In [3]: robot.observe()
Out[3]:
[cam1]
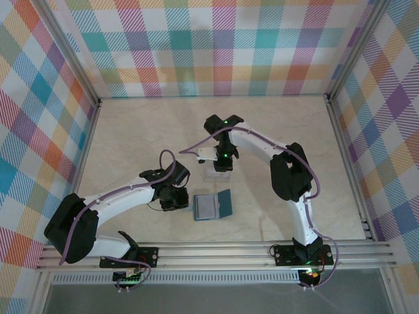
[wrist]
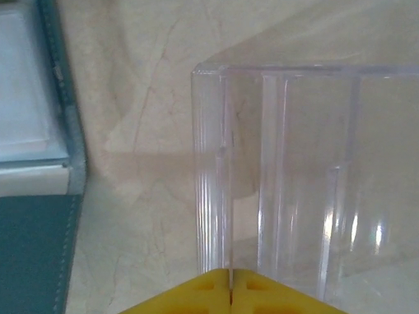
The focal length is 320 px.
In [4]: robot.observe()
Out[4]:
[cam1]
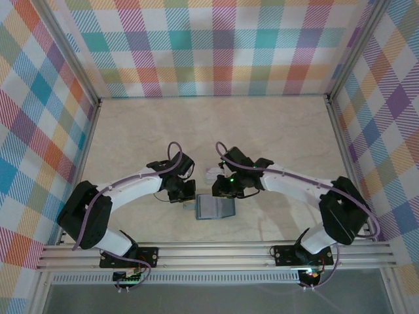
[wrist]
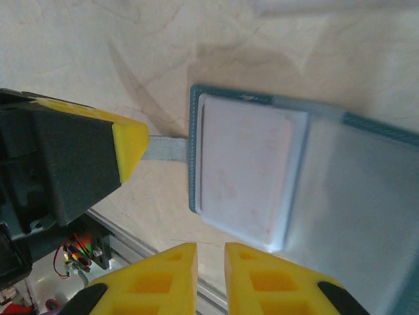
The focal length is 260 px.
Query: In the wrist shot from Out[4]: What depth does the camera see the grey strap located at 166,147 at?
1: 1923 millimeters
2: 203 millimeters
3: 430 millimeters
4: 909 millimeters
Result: 2
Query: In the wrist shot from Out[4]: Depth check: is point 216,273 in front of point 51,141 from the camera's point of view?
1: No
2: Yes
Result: 1
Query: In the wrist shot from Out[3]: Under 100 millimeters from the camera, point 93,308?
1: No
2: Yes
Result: 1
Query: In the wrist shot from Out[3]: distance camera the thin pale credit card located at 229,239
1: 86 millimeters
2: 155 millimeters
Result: 2
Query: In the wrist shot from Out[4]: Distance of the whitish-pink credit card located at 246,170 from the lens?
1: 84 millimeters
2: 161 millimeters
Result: 2
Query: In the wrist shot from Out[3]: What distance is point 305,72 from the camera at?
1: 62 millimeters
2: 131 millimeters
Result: 2
